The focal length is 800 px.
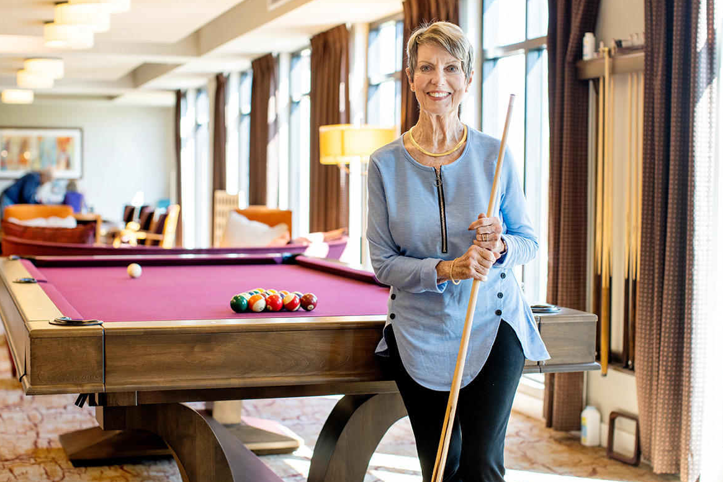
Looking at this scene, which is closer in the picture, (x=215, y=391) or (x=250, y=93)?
(x=215, y=391)

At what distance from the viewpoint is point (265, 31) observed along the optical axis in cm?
720

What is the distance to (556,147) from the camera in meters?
4.12

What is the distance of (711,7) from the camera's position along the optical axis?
3236 millimetres

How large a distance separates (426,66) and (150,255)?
2954 mm

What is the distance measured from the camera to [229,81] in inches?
411

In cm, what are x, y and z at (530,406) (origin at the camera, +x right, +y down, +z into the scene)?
(94, 92, 447)

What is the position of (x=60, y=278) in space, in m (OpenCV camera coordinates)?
(-1.22, 0.15, 3.21)

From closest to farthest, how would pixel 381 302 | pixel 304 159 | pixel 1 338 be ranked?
pixel 381 302
pixel 1 338
pixel 304 159

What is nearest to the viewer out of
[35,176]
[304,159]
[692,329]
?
[692,329]

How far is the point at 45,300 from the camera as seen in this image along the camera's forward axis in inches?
90.9

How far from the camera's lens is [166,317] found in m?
2.18

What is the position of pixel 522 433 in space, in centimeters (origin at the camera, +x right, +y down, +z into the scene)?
(82, 98, 412)

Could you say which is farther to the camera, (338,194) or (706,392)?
(338,194)

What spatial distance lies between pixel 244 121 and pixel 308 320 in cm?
836

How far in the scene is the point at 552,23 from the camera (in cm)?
420

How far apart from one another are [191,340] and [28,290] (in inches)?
34.5

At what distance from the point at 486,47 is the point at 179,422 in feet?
11.8

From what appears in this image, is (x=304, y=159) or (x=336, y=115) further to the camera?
(x=304, y=159)

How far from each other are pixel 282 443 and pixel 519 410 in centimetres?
155

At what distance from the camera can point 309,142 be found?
25.2 ft

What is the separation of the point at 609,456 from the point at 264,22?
4.66 metres

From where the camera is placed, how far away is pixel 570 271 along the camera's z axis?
13.4ft
